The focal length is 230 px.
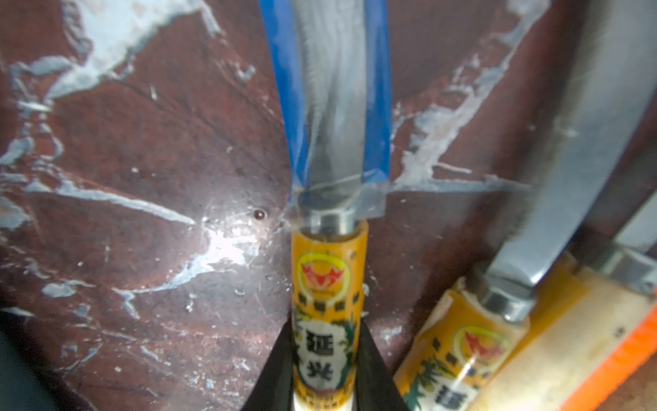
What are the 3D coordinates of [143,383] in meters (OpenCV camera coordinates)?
(-0.090, 0.084, 0.115)

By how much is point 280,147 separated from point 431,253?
0.060 meters

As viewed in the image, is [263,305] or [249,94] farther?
[263,305]

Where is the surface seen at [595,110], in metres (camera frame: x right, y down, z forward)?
(0.061, -0.019, 0.051)

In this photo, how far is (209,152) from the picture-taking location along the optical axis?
6.8 centimetres

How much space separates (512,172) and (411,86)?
0.039m

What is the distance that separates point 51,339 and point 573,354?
20.1 cm

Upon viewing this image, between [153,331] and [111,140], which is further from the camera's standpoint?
[153,331]

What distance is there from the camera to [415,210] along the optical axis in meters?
0.073

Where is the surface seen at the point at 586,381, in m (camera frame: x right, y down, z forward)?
(0.082, 0.052, 0.072)

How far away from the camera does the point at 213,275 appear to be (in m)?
0.086

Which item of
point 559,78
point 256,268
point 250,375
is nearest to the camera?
point 559,78

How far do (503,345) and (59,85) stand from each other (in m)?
0.141

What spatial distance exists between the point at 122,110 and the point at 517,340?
0.419 feet

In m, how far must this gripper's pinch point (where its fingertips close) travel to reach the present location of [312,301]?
0.043

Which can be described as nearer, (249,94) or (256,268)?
(249,94)

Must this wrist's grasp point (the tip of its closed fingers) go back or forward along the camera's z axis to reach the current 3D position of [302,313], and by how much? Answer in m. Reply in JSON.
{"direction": "back", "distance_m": 0.031}

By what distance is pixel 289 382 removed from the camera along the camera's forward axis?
65 mm

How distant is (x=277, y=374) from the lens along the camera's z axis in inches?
2.44

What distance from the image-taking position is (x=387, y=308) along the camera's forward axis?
9.0cm

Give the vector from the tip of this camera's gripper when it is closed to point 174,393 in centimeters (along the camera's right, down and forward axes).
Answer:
(-7.7, 4.1, 2.3)

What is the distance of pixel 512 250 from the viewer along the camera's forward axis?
6.6 centimetres

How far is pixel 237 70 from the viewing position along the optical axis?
0.059 metres

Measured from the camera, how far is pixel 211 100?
6.2cm

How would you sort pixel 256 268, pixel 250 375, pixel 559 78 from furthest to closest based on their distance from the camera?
1. pixel 250 375
2. pixel 256 268
3. pixel 559 78

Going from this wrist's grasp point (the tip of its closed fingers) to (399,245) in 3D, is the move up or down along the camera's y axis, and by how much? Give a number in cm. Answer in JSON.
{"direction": "up", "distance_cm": 3.7}

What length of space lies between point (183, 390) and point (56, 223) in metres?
0.092
